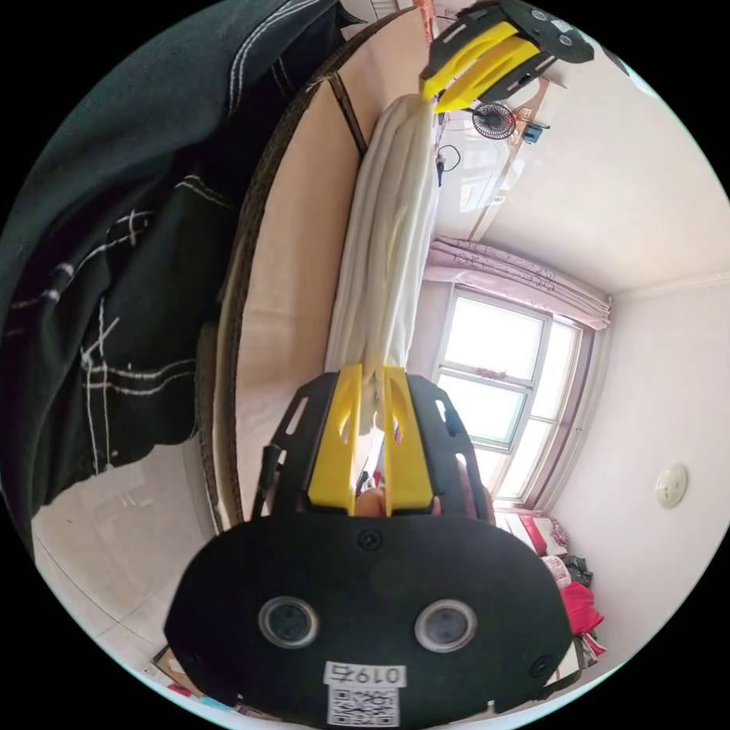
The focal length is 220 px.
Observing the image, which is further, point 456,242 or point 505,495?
point 505,495

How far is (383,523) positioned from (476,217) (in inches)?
129.60

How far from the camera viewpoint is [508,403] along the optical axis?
3508mm

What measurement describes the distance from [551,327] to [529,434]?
80.11 inches

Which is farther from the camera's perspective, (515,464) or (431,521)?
(515,464)

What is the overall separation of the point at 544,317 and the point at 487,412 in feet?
6.590

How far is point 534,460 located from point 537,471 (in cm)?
27.6

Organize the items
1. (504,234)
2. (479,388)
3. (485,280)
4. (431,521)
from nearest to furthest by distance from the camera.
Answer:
(431,521) < (504,234) < (485,280) < (479,388)

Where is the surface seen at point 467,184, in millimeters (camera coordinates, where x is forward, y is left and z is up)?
(1704, -1054, 1896)

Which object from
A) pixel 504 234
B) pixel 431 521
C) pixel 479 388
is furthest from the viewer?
pixel 479 388

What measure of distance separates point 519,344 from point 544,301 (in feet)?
2.914

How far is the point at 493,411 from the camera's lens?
359.4 cm

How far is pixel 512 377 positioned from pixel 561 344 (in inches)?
45.91

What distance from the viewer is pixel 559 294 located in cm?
257.8

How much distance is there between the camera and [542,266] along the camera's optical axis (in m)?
2.729

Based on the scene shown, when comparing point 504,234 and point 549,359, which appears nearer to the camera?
point 504,234

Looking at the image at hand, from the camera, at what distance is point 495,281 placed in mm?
2933

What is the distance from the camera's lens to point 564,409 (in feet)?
10.054

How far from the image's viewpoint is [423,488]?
0.201 ft

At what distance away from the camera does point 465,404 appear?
3.686 m

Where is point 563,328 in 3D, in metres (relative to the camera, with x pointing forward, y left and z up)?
(2.992, -3.569, 0.666)

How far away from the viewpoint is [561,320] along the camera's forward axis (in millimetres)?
2941

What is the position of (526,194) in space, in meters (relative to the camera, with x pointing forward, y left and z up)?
(1.567, -1.744, 1.865)
